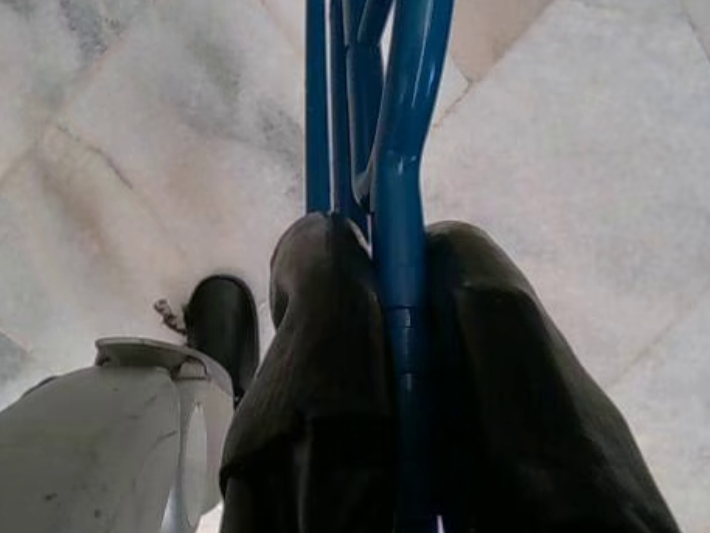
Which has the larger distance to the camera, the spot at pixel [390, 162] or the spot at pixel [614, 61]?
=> The spot at pixel [614, 61]
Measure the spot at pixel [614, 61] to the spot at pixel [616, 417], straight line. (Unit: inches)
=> 26.2 in
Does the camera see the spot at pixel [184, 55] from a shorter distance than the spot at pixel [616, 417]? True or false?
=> False
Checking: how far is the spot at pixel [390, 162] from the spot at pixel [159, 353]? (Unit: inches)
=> 11.0 in
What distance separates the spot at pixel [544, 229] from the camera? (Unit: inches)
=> 26.1 in
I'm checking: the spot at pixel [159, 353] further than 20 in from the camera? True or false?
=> False
